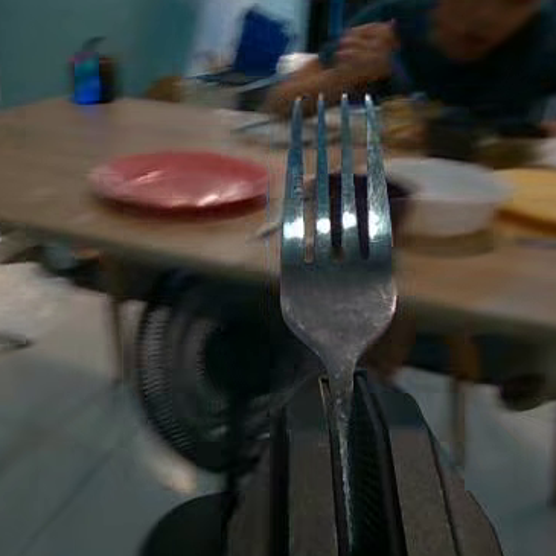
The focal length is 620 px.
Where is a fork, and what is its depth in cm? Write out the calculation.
Pixel: (338, 296)
Edge pixels: (281, 300), (395, 300)
Apparent size = 395 - 281 = 114 px
Physical size ~ 2.2 cm
Distance from the camera = focal length * physical size / apparent size = 620 * 2.2 / 114 = 12.0 cm
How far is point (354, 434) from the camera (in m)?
0.094
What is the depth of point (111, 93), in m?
1.090
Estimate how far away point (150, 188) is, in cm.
66.0
